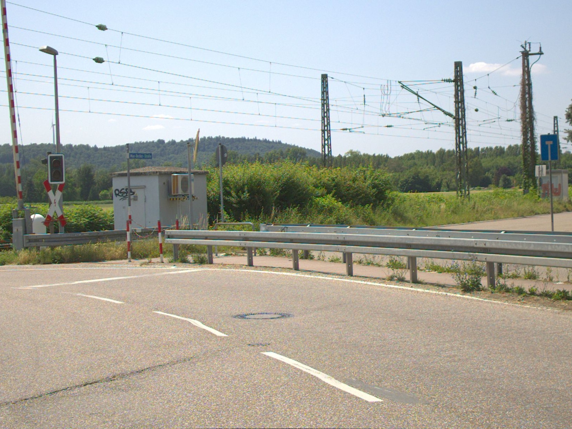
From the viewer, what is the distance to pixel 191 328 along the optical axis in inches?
545

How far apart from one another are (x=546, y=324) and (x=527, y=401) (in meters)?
4.95

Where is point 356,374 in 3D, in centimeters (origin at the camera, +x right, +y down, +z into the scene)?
(60, 135, 1043)

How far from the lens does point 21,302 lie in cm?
1859

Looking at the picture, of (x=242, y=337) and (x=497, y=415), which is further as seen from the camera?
(x=242, y=337)

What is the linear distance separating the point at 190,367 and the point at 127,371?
648mm

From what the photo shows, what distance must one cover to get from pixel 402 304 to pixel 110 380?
6.78 m

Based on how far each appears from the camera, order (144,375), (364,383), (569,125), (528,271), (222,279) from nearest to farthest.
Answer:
(364,383), (144,375), (528,271), (222,279), (569,125)

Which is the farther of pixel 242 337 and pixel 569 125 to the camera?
pixel 569 125

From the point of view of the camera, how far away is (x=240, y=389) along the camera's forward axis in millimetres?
9580

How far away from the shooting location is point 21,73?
106 feet

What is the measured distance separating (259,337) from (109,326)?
7.26 ft

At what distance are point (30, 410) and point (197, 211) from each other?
28860 millimetres

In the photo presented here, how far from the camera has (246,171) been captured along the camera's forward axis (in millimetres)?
40940

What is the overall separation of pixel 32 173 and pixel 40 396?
23.5 m

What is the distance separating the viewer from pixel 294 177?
42.0 metres

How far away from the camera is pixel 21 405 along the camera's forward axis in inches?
360

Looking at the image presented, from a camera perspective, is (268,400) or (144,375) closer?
(268,400)

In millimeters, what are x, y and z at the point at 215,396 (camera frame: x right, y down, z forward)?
(-541, 1378, 9333)

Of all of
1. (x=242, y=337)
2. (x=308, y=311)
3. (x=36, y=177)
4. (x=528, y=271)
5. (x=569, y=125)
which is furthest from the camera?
(x=569, y=125)

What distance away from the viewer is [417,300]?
16.9 meters

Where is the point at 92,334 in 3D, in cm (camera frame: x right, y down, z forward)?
(-217, 134, 1372)

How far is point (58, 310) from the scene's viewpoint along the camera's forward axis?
16.9 m
